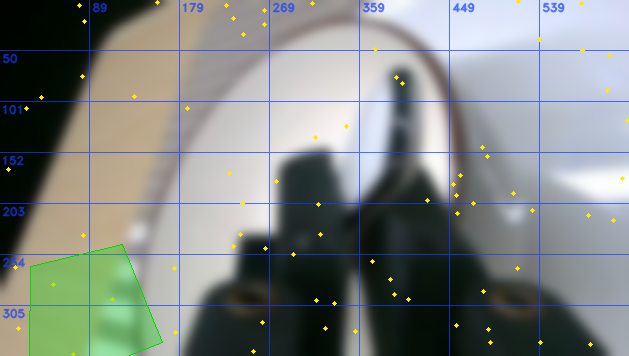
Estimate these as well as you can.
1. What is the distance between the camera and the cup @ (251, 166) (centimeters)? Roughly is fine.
18 cm.
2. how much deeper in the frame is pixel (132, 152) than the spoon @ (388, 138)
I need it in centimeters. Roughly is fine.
31 cm.
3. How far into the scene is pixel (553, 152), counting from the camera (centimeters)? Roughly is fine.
18 cm.
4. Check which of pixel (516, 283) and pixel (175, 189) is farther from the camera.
Pixel (175, 189).
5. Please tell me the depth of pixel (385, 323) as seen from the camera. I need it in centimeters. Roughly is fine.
8 cm.
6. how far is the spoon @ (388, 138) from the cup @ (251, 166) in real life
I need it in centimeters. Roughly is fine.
10 cm.
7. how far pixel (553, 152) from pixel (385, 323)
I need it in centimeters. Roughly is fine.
12 cm.
